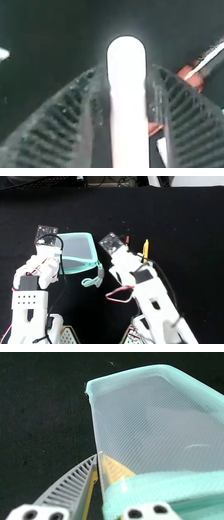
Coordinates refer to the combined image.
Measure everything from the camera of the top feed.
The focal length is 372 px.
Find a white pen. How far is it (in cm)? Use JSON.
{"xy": [127, 109], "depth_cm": 12.3}
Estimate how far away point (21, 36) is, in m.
0.183
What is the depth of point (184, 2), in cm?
19.9
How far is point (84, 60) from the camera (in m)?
0.187
